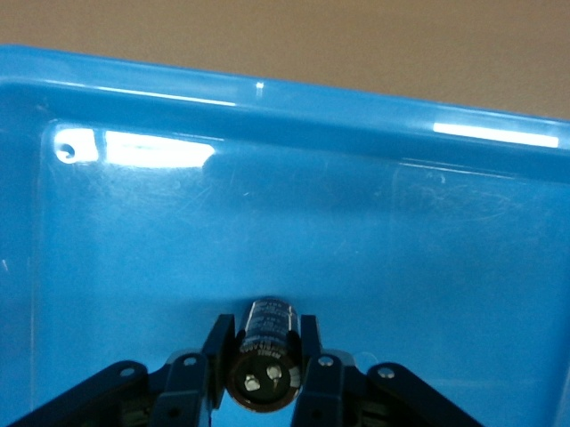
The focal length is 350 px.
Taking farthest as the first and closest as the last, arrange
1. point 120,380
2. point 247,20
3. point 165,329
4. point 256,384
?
1. point 165,329
2. point 247,20
3. point 256,384
4. point 120,380

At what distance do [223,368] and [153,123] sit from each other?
10.9cm

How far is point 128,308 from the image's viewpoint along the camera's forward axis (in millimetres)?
175

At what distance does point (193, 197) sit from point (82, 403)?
9.6 cm

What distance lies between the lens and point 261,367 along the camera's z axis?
0.129 meters

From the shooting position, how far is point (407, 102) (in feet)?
0.444

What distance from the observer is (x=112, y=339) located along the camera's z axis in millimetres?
177

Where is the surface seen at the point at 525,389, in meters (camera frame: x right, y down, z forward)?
(0.133, 0.096, 0.192)

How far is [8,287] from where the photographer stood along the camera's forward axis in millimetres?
160

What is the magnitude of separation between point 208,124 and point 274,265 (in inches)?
2.93

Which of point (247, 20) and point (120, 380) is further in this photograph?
point (247, 20)

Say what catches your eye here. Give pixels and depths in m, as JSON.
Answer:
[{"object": "capacitor", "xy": [268, 357], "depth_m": 0.129}]

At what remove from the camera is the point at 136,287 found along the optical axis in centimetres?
17.3

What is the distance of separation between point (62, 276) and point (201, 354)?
0.097 metres

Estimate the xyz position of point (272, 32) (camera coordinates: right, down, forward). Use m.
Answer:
(-0.007, -0.085, 0.158)

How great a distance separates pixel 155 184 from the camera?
6.51 inches

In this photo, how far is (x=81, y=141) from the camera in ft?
0.527

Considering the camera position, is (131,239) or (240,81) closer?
(240,81)
